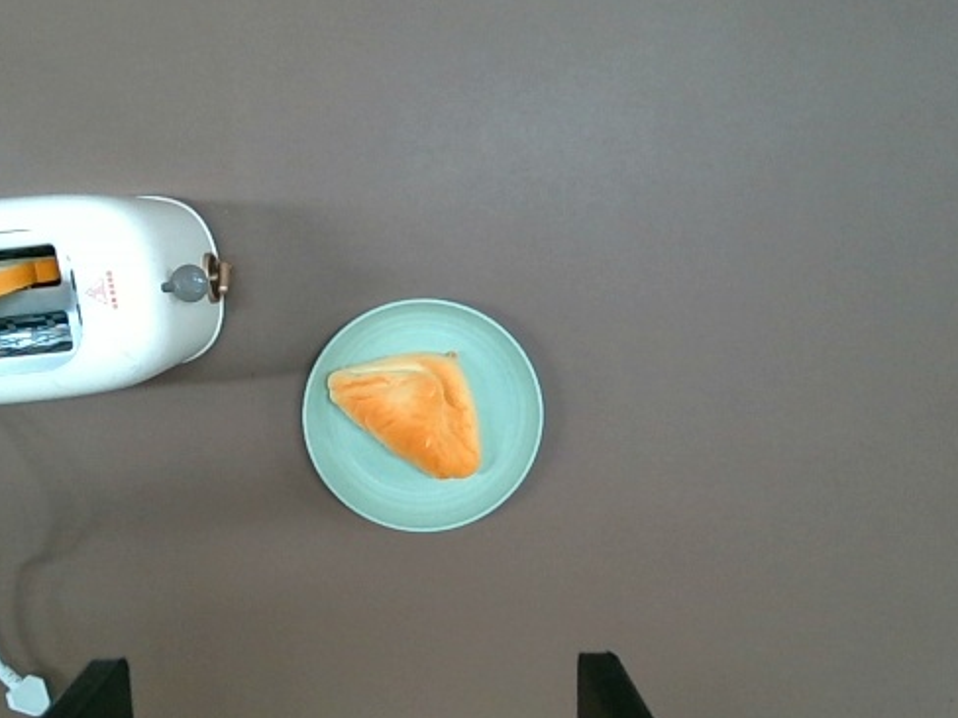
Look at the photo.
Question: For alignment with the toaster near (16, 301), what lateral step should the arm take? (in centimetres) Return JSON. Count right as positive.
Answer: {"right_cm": -24.3}

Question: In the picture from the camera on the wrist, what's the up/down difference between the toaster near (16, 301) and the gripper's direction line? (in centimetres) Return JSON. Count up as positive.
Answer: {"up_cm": 6.8}

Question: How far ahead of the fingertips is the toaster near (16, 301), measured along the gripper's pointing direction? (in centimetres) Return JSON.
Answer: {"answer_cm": 33.6}

